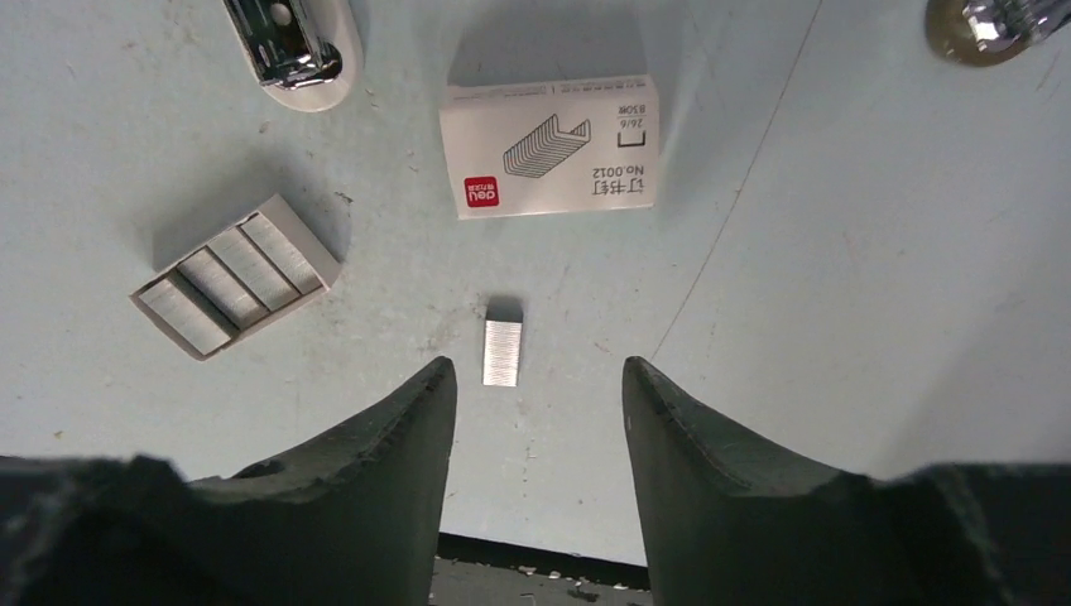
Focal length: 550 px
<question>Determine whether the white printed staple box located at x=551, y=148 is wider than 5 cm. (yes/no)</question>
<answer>no</answer>
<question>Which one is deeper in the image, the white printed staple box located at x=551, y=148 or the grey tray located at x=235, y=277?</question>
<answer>The grey tray is more distant.</answer>
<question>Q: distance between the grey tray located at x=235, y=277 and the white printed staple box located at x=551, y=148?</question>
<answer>My estimate is 10.5 cm.</answer>
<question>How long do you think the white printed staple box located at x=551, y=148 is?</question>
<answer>I make the white printed staple box located at x=551, y=148 about 5.3 cm.</answer>
